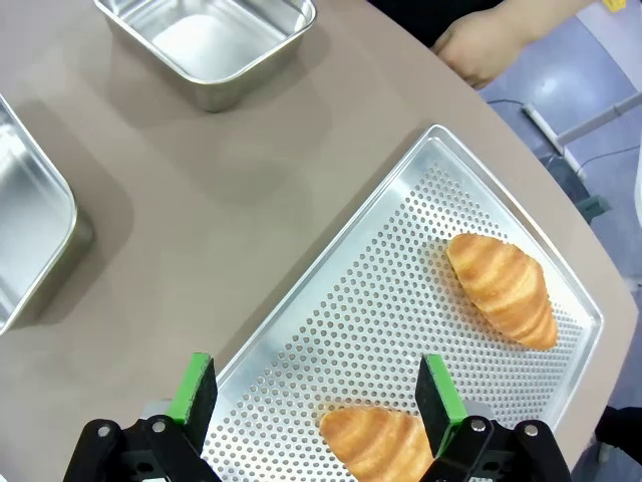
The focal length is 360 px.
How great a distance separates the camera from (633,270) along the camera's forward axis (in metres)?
1.526

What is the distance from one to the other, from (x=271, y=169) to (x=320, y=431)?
0.202 m

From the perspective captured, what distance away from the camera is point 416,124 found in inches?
12.33

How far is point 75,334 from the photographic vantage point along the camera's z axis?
0.748 ft

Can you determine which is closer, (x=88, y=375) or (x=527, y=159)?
(x=88, y=375)

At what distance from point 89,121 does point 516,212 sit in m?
0.400

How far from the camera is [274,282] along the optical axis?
0.267 m

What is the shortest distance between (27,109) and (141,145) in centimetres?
13.8

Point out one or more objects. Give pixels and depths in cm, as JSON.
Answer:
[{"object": "table", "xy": [426, 85], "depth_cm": 32.4}, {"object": "perforated tray", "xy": [381, 291], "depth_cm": 28.2}]

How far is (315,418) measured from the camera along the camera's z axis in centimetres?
25.7

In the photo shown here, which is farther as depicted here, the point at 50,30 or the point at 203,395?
the point at 50,30

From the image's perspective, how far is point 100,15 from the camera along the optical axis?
265 millimetres

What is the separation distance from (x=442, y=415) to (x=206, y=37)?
1.111 ft

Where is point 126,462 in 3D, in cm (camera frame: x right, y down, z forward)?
(-5.3, 5.8, 7.6)

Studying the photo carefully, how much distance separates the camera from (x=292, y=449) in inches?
9.78

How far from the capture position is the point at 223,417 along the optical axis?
0.796ft

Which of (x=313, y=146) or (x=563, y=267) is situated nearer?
(x=313, y=146)

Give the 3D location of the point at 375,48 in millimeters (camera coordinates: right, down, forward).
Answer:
(53, -196, 318)
